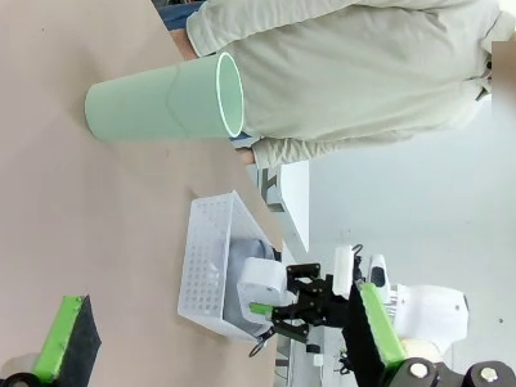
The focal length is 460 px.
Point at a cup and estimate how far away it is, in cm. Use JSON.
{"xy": [160, 106], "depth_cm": 45.7}
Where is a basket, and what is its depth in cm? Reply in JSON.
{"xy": [210, 268], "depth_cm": 69.2}
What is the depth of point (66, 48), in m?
0.472
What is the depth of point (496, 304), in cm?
281.0
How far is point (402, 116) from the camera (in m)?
0.922
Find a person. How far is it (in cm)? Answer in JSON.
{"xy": [351, 62], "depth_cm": 83.6}
